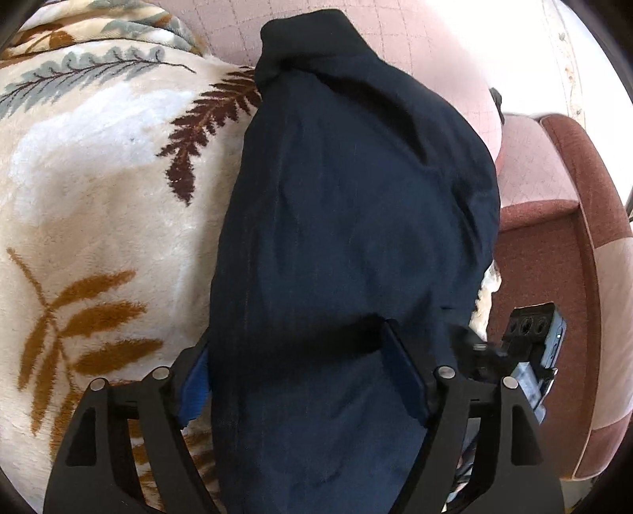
The depth of the large dark navy garment at pixel (348,206) is 124 mm.
The distance from the camera to the point at (167,189) is 108 mm.
Looking through the camera, the point at (286,110) is about 119 mm away.
With the point at (307,371) set to zero depth, the point at (225,110) sits at 34 mm.
In camera coordinates, the point at (248,245) has a depth of 105 mm.
The distance between the lens and the point at (256,417) is 91 mm.
In this image, the depth of the point at (290,282) is roughly 107 mm.
The direct distance between the large dark navy garment at pixel (348,206) and the point at (225,110) works out to 109 mm.
